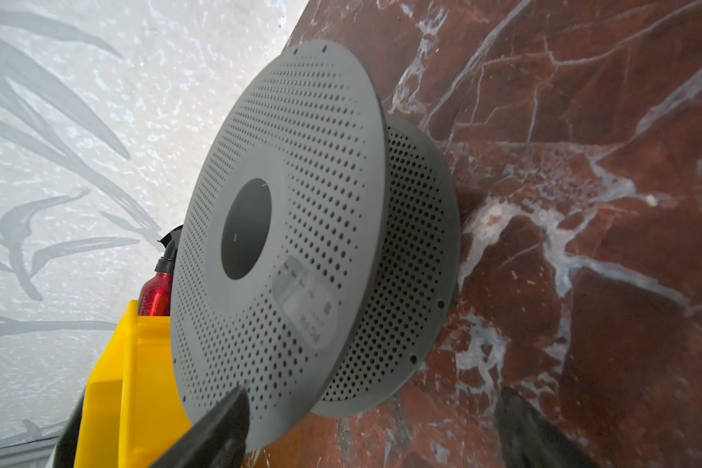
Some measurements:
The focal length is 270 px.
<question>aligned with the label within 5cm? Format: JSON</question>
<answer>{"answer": true}</answer>
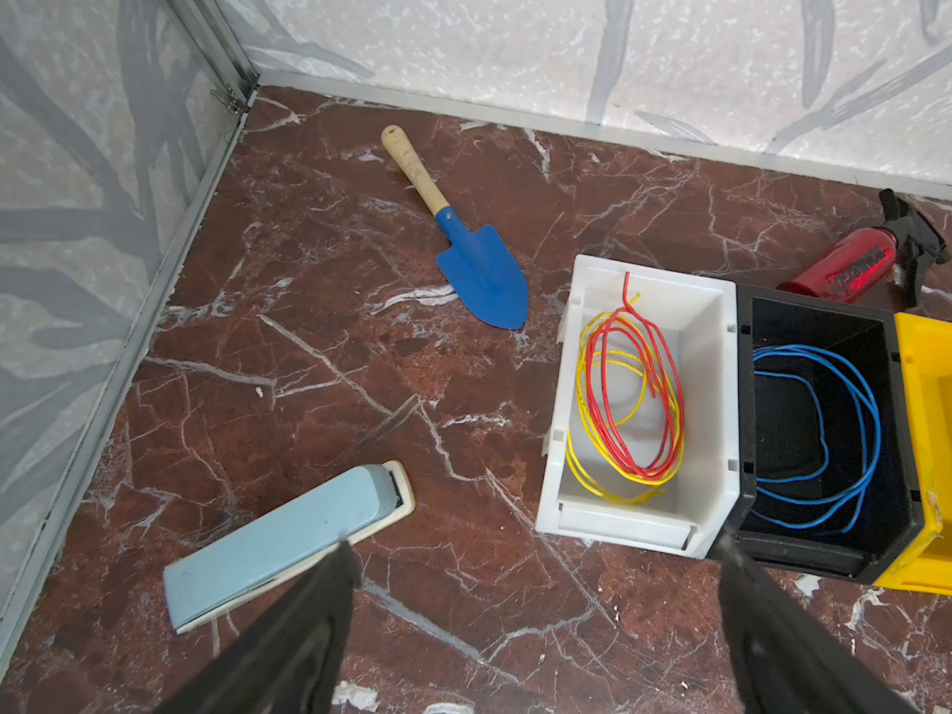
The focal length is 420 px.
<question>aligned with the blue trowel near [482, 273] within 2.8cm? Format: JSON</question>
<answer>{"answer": false}</answer>
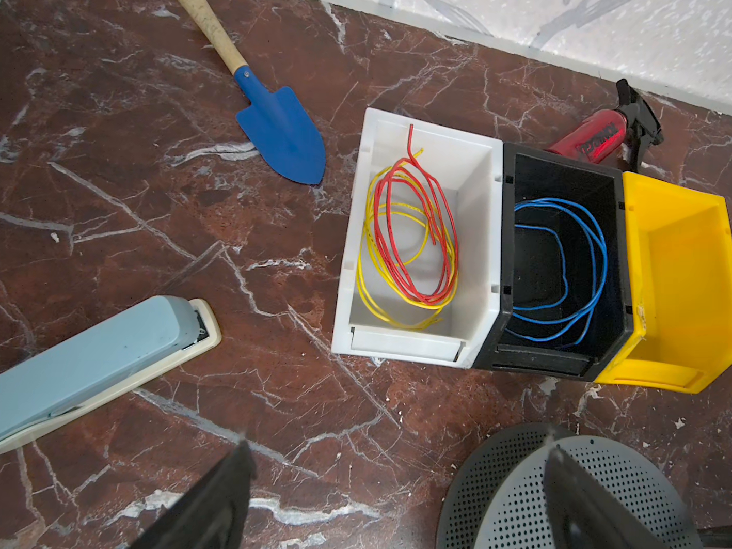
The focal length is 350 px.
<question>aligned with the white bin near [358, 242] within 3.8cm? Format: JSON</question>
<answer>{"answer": true}</answer>
